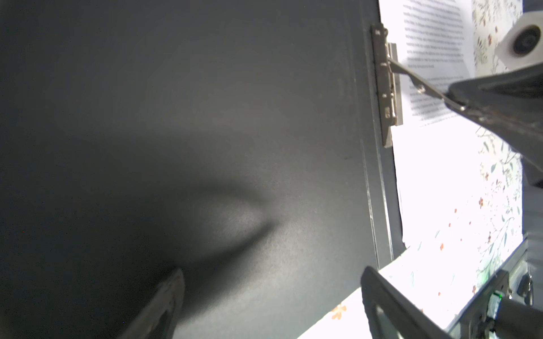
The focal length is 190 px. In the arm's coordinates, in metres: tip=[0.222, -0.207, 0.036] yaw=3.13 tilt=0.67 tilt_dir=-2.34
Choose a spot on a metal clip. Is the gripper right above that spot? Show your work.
Metal clip: pixel (385, 82)
Going straight down, the gripper lands at: (252, 261)
Offset right in the image ~ 0.124 m
Offset up in the image ~ 0.122 m
Image right, in the arm's axes = (cos(yaw), sin(yaw)) = (cos(3.13), sin(3.13)) = (-1.000, 0.012)
Image up, in the arm's axes = (-sin(yaw), cos(yaw)) = (-0.012, -1.000)
Move = offset right * image right + offset up * image up = 0.124 * (-1.000, 0.012) + 0.122 * (-0.012, -1.000) = (-0.125, -0.121) m
Goal = tip + move = (0.222, -0.207) + (-0.125, -0.121) = (0.097, -0.328) m
Length of the move = sqrt((-0.125)**2 + (-0.121)**2) = 0.174 m
Lined up (within 0.02 m)? 0.174 >= 0.02, so no
